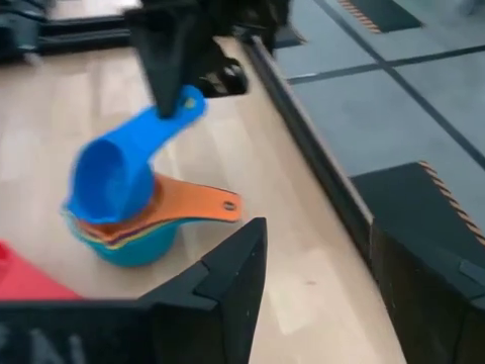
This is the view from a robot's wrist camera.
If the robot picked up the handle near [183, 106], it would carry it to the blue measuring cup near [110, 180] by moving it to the left in the frame.
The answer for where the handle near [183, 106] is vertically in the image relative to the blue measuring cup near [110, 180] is up.
